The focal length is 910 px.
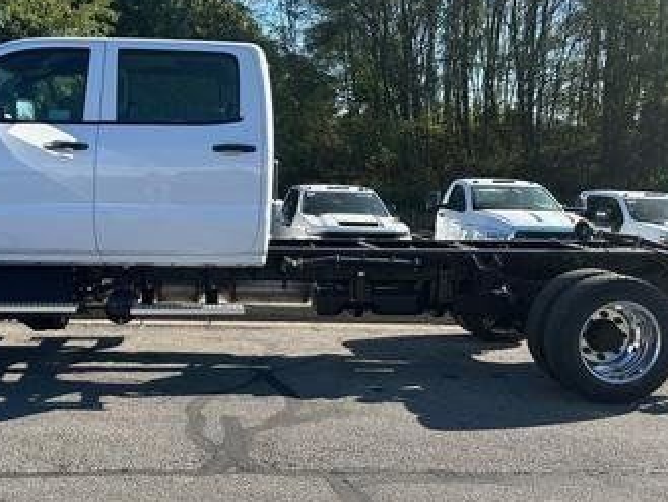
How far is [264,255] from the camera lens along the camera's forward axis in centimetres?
676

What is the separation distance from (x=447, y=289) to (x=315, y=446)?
248 centimetres

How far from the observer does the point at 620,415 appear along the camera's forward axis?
6555 millimetres

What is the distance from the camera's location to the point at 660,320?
6943 mm

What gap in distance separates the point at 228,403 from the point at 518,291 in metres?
2.67

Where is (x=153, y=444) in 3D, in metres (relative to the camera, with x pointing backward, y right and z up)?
(-5.31, -1.08, -1.15)

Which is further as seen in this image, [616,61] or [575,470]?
[616,61]

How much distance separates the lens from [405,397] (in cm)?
679

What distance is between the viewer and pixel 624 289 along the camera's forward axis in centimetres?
695

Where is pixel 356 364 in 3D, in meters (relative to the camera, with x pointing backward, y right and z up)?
(-7.94, 0.19, -0.99)

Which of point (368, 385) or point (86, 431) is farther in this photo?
point (368, 385)

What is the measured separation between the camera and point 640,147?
97.6ft

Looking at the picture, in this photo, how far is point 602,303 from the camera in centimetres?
689

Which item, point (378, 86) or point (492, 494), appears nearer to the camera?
point (492, 494)

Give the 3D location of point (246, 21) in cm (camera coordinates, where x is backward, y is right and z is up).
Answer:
(-3104, -302, 786)

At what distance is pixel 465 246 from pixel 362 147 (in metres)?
22.4

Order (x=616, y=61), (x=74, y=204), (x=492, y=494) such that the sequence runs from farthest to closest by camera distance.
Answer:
(x=616, y=61) > (x=74, y=204) > (x=492, y=494)

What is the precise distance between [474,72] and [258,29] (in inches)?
291

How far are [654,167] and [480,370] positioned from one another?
23.9 meters

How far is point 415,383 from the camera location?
7.28 metres

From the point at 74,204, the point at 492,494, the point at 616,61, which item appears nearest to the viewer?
the point at 492,494

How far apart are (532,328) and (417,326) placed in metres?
3.46

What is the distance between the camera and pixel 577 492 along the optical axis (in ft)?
16.0
